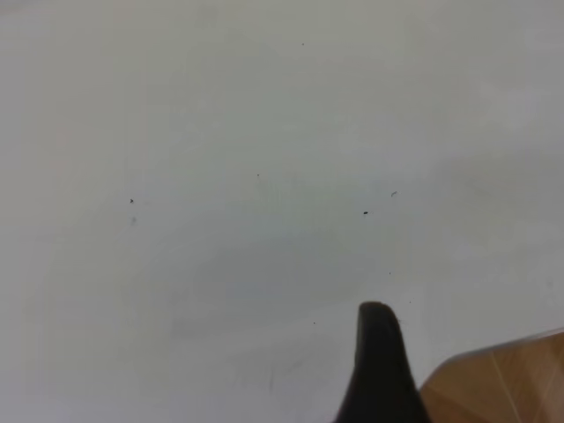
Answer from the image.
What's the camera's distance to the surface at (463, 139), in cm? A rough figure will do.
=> 49 centimetres
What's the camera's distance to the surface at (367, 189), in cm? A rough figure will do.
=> 48 centimetres
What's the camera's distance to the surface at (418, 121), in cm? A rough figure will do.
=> 51 centimetres
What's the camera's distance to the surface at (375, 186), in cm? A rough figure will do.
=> 48 centimetres
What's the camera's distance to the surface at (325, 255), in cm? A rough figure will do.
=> 46 centimetres
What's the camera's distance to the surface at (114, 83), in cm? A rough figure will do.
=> 55 centimetres
